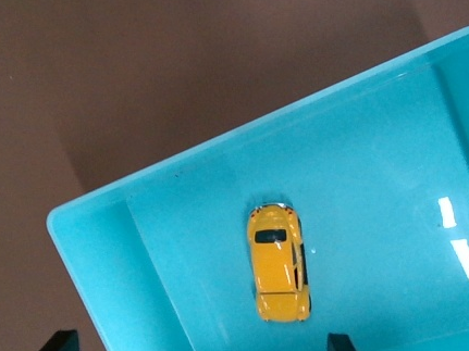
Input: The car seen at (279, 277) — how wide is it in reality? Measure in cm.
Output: about 4.3 cm
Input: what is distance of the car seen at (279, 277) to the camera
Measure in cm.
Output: about 34.8 cm
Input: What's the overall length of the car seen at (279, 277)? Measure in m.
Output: about 0.103 m
